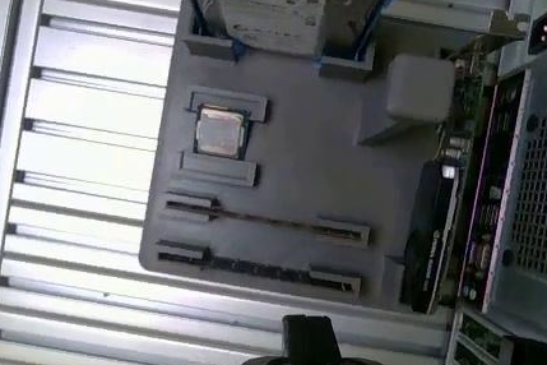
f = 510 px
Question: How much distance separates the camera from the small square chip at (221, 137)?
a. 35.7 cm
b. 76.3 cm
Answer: a

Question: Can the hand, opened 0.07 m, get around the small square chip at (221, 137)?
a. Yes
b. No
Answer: a

